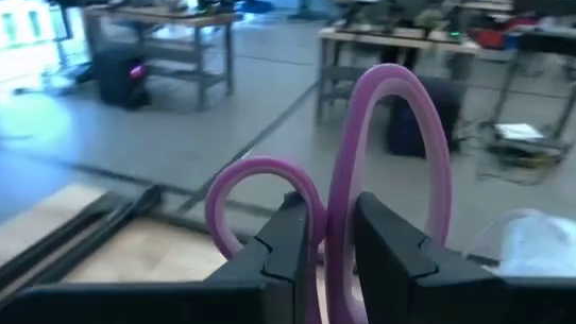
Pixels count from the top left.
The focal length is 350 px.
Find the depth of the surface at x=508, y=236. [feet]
Around 1.3 feet.
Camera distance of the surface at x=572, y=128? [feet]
It's 10.0 feet away.
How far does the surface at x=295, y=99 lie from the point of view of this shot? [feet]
The depth is 12.6 feet.
